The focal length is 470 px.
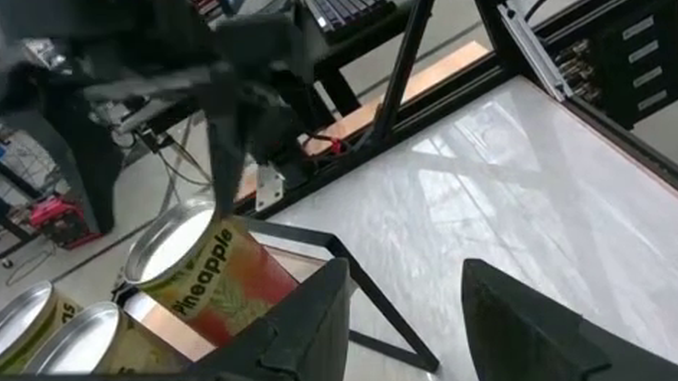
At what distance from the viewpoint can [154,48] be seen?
25.0 centimetres

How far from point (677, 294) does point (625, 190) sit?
11.9 centimetres

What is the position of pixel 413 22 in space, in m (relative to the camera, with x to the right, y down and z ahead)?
(0.099, -0.221, 0.609)

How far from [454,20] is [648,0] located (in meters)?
2.040

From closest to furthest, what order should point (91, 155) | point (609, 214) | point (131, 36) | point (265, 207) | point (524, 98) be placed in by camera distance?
point (131, 36), point (91, 155), point (609, 214), point (524, 98), point (265, 207)

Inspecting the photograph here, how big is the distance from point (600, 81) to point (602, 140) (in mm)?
235

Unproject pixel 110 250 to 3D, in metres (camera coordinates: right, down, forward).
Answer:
(-1.547, 0.411, 3.229)

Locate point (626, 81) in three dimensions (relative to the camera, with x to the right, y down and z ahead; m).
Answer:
(0.430, -0.163, 0.670)

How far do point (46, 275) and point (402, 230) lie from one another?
3.659 meters

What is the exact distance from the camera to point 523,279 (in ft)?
1.362

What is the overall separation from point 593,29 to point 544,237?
14.76 inches

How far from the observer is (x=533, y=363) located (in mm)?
69

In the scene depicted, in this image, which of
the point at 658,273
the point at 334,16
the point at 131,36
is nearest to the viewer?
the point at 131,36

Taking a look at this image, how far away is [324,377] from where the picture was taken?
75mm

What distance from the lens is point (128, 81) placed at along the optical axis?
0.863 feet

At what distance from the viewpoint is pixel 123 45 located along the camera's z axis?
0.246 metres

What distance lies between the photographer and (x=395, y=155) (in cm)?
67.5

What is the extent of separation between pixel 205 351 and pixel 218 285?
102 mm

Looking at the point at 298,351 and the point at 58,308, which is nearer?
the point at 298,351

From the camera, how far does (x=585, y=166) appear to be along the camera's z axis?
47.2cm

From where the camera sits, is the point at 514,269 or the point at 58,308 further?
the point at 514,269

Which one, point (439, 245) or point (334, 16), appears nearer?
point (439, 245)

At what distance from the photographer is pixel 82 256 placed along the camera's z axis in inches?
133.44
